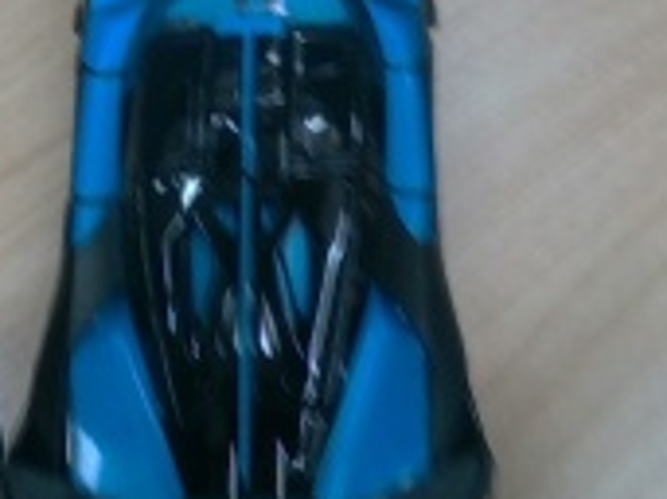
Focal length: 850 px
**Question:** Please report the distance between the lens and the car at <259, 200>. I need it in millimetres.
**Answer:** 133mm.

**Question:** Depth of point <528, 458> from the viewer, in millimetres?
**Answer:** 148mm.

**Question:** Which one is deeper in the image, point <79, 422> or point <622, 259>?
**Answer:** Point <622, 259>.

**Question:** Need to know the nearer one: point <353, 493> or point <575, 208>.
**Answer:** Point <353, 493>.

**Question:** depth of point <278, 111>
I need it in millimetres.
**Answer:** 140mm.

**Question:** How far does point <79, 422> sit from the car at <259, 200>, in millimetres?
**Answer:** 43mm.

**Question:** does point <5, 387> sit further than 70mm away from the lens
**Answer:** Yes.

